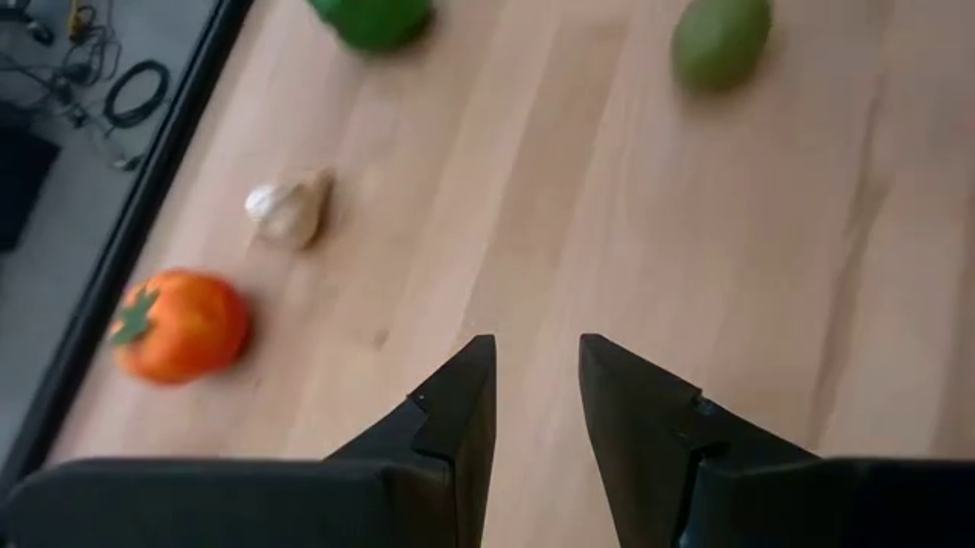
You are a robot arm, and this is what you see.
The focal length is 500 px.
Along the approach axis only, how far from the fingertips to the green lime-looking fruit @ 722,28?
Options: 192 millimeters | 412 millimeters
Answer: 192 millimeters
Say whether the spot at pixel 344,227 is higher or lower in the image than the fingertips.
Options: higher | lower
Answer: higher
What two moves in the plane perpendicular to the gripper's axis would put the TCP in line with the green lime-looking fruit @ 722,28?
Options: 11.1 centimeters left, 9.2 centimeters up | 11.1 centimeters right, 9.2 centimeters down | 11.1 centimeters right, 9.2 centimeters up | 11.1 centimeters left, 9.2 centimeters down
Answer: 11.1 centimeters right, 9.2 centimeters up
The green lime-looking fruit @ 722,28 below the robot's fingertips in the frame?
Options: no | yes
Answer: no
